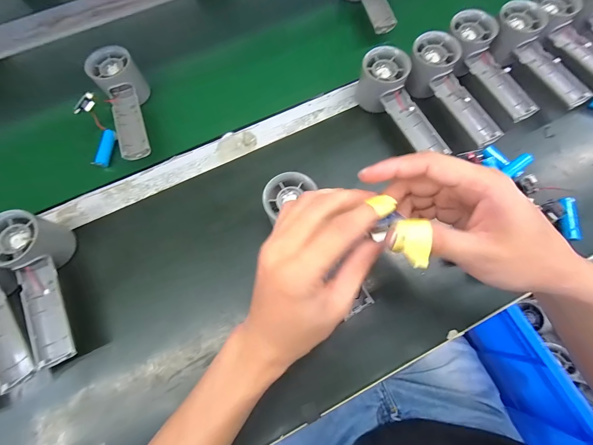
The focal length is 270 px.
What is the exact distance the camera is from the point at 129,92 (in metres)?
0.358

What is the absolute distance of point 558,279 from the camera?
166 mm

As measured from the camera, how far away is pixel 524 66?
356 millimetres

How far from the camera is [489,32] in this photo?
34.4 cm

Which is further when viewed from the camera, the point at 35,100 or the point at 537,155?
the point at 35,100

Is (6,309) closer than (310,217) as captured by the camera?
No

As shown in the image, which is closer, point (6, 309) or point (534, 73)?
point (6, 309)

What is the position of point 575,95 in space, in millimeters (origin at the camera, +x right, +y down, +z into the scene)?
(352, -160, 340)

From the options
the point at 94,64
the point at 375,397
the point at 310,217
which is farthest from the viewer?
the point at 375,397

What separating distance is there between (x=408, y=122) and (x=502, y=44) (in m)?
0.175

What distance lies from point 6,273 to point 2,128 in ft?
3.413

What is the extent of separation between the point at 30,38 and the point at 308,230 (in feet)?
2.004

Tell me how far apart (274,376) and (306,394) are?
131mm

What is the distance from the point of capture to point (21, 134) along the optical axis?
0.983m

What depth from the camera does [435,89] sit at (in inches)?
13.62

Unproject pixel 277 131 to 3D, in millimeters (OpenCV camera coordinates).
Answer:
(-26, -124, 368)

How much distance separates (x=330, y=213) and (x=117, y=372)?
280 mm

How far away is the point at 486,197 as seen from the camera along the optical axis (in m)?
0.164

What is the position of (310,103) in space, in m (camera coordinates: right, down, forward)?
(0.020, -0.169, 0.383)

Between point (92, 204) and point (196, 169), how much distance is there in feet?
0.442

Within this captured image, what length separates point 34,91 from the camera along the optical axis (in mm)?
1066

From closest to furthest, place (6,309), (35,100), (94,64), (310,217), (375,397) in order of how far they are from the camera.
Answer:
(310,217) < (6,309) < (94,64) < (375,397) < (35,100)

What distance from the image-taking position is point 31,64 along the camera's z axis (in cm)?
103.2
